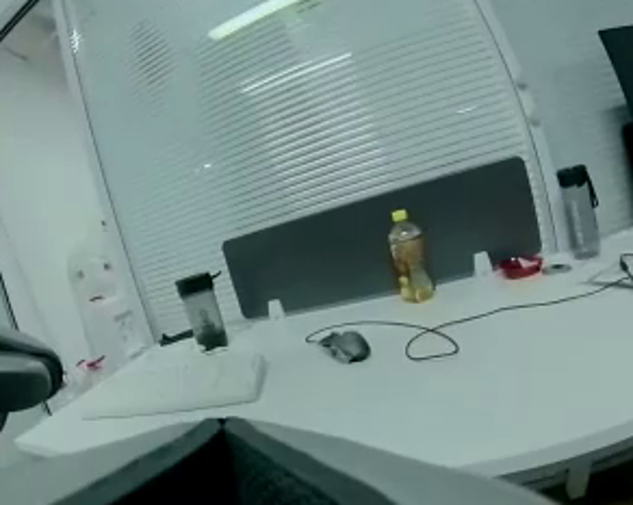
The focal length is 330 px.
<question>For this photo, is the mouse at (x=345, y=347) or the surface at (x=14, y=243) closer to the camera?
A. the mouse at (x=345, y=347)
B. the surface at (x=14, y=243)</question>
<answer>A</answer>
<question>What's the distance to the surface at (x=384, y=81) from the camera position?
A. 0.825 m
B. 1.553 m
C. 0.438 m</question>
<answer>A</answer>
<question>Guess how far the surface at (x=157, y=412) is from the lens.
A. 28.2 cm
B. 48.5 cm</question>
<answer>B</answer>
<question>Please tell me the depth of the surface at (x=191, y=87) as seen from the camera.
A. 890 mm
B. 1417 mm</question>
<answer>A</answer>
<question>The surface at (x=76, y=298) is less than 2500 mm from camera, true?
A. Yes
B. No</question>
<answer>A</answer>
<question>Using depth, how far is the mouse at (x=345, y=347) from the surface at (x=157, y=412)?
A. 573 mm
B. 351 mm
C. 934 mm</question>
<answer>B</answer>
